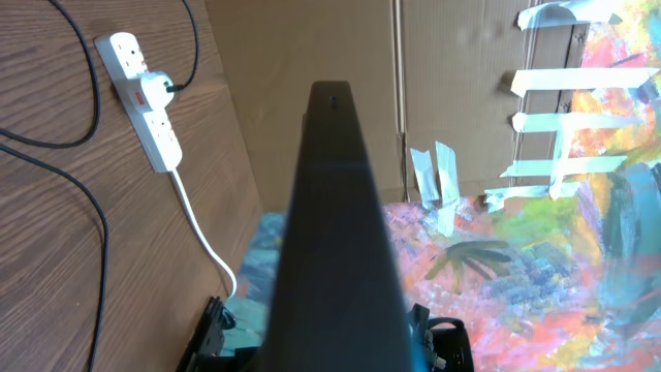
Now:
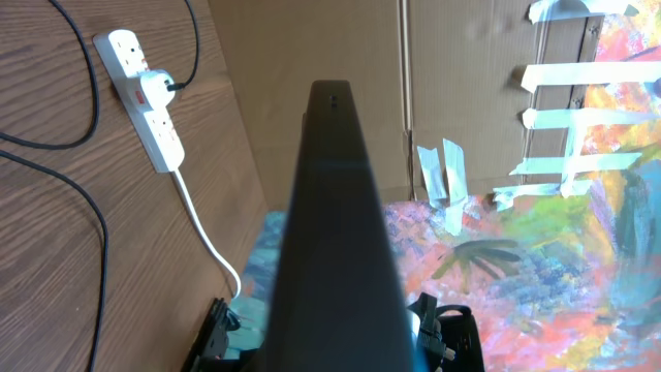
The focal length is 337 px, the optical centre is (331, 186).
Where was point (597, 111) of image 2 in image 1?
[584, 115]
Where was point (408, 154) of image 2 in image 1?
[401, 156]
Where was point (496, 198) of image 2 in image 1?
[487, 200]
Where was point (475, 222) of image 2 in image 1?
[467, 223]
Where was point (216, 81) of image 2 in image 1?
[213, 83]
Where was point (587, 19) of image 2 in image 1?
[573, 26]
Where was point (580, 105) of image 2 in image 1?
[568, 110]
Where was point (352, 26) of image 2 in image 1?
[347, 30]
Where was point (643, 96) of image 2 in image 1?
[628, 101]
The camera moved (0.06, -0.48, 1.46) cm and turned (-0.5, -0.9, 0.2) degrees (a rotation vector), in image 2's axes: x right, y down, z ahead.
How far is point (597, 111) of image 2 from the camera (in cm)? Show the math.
Match in image 1: (584, 115)
Lens distortion: small
With the camera's turn undone = (584, 115) rotated by (0.5, 0.9, -0.2) degrees = (593, 110)
Disparity in x = 593 − 597 = -4 px, too small to triangulate
Estimated depth ≈ 83.3 cm
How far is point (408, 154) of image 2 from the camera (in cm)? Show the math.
Match in image 1: (401, 156)
Lens distortion: small
With the camera's turn undone = (401, 156) rotated by (0.5, 0.9, -0.2) degrees = (406, 153)
Disparity in x = 406 − 408 = -2 px, too small to triangulate
Estimated depth ≈ 92.5 cm
